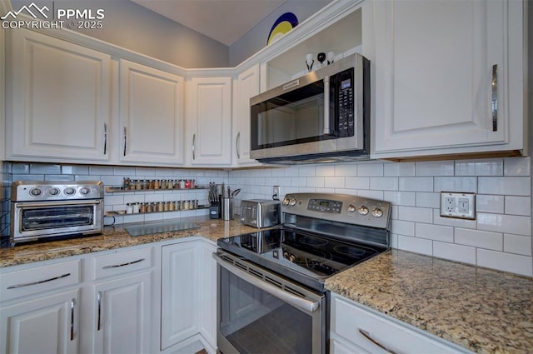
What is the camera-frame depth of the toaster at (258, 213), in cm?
182.0
